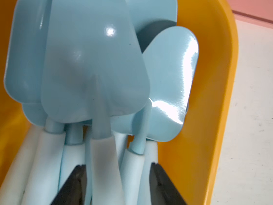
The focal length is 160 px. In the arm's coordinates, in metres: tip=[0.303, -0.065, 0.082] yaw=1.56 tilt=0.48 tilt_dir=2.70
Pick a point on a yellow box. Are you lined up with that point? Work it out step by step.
Yellow box: at (216, 62)
Where the gripper would land: (103, 128)
Gap right in the image ≈ 0.078 m
Gap up in the image ≈ 0.060 m
Image right, in the arm's axes = (cos(yaw), sin(yaw)) = (cos(1.56), sin(1.56)) = (0.011, 1.000)
Image up, in the arm's axes = (-sin(yaw), cos(yaw)) = (-1.000, 0.011)
Move = gap right * image right + gap up * image up = 0.078 * (0.011, 1.000) + 0.060 * (-1.000, 0.011) = (-0.059, 0.079) m
New position = tip + move = (0.303, -0.065) + (-0.059, 0.079) = (0.244, 0.014) m
Length of the move = sqrt((-0.059)^2 + 0.079^2) = 0.099 m
Lined up (within 0.02 m)? 0.099 >= 0.02, so no
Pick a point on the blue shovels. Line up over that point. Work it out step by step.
Blue shovels: at (94, 50)
Where the gripper would land: (103, 128)
Gap right in the image ≈ -0.012 m
Gap up in the image ≈ 0.067 m
Image right, in the arm's axes = (cos(yaw), sin(yaw)) = (cos(1.56), sin(1.56)) = (0.011, 1.000)
Image up, in the arm's axes = (-sin(yaw), cos(yaw)) = (-1.000, 0.011)
Move = gap right * image right + gap up * image up = -0.012 * (0.011, 1.000) + 0.067 * (-1.000, 0.011) = (-0.067, -0.011) m
New position = tip + move = (0.303, -0.065) + (-0.067, -0.011) = (0.236, -0.076) m
Length of the move = sqrt((-0.067)^2 + (-0.011)^2) = 0.068 m
Lined up before moving (within 0.02 m)? 0.068 >= 0.02, so no
